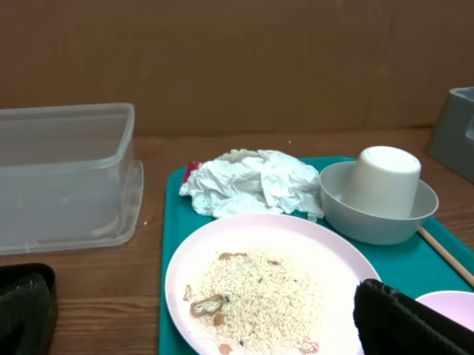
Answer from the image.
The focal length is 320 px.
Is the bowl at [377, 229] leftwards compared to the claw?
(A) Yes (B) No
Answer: (B) No
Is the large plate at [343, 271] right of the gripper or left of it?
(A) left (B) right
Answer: (B) right
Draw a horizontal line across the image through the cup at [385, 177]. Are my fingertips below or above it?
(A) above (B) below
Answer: (B) below
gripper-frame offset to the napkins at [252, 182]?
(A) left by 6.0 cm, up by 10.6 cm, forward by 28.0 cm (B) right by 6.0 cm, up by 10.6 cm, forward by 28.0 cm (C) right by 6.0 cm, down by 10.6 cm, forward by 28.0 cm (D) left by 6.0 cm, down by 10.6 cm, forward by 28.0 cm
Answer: (C) right by 6.0 cm, down by 10.6 cm, forward by 28.0 cm
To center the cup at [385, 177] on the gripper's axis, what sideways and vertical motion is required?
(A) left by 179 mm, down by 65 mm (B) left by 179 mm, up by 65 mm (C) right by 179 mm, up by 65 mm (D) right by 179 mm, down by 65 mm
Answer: (D) right by 179 mm, down by 65 mm
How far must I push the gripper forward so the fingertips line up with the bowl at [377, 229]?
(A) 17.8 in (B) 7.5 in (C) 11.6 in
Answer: (B) 7.5 in
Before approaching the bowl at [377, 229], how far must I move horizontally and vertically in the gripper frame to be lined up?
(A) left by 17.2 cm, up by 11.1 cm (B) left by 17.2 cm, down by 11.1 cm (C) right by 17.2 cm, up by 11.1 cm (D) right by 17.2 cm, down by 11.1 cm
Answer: (D) right by 17.2 cm, down by 11.1 cm
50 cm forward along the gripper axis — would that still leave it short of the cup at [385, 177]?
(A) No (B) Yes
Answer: (A) No
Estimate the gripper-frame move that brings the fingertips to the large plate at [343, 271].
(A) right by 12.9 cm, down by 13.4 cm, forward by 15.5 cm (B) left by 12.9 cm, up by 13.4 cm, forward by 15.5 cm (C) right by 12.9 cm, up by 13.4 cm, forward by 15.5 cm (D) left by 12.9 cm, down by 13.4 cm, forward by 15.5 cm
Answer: (A) right by 12.9 cm, down by 13.4 cm, forward by 15.5 cm
